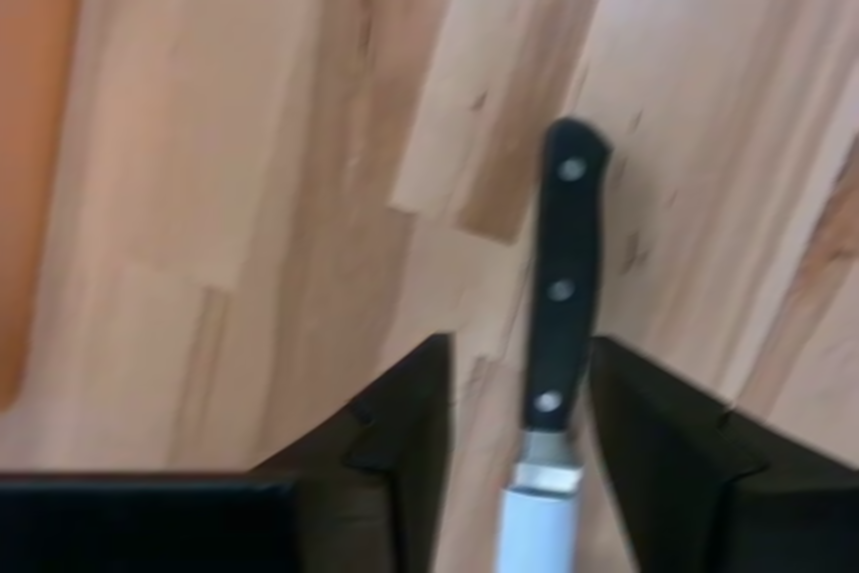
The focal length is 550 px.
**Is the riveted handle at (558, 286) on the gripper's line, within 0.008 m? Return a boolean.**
false

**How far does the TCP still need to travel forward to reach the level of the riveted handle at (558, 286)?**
0.06 m

